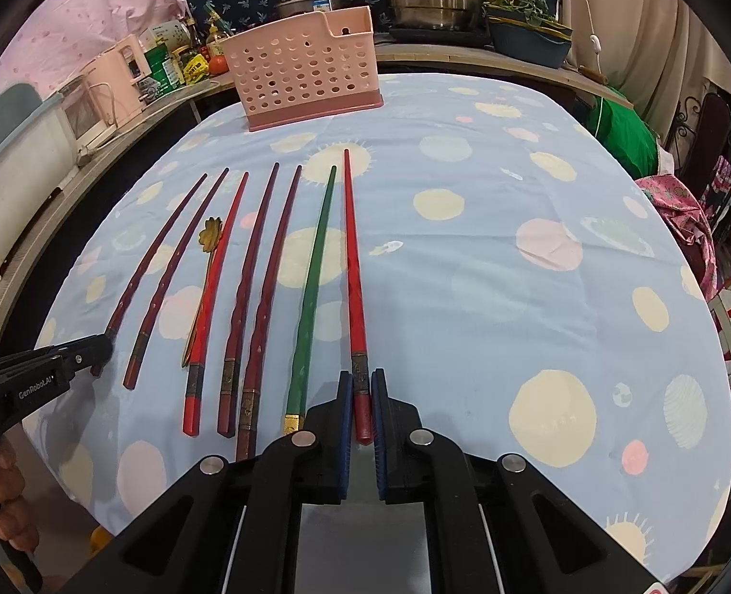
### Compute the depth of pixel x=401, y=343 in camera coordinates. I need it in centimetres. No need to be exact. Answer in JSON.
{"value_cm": 14}

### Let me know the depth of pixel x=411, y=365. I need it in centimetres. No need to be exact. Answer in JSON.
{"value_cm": 13}

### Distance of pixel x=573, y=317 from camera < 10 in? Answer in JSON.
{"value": true}

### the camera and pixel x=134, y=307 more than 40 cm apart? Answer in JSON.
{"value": false}

